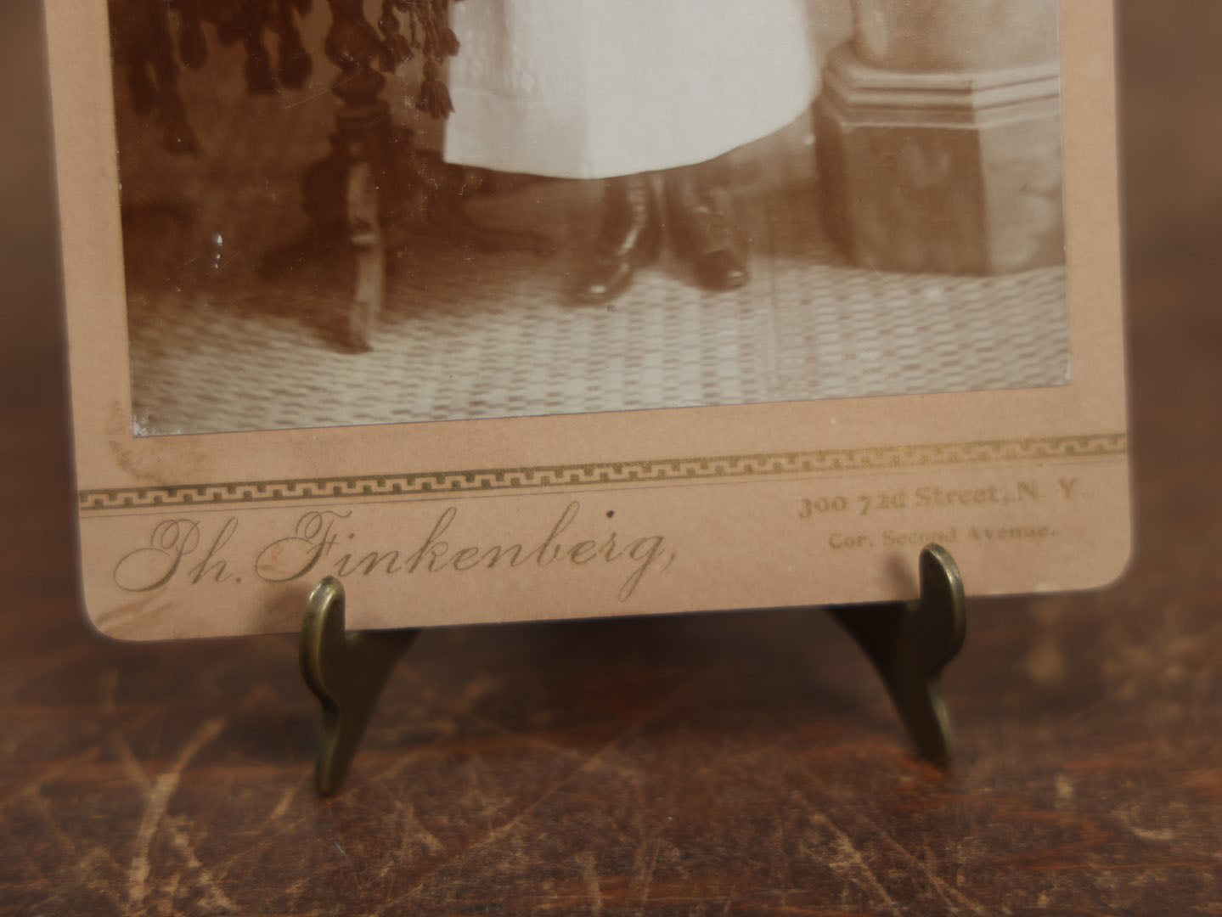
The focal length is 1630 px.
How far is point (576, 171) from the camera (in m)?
0.167
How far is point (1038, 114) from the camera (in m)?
0.168
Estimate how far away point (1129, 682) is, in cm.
18.0
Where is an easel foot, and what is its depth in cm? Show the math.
Position in the image: (918, 649)
Opposite edges: (920, 554), (926, 757)
Apparent size = √((926 - 920)² + (757 - 554)²) = 203 px
Real size ≈ 2.1 cm
Depth = focal length · real size / apparent size = 1630 · 2.1 / 203 = 16.9 cm
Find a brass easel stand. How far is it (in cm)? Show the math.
Position in the image: (873, 627)
Opposite edges: (306, 682), (960, 647)
Apparent size = √((960 - 306)² + (682 - 647)²) = 655 px
Real size ≈ 6.7 cm
Depth = focal length · real size / apparent size = 1630 · 6.7 / 655 = 16.7 cm
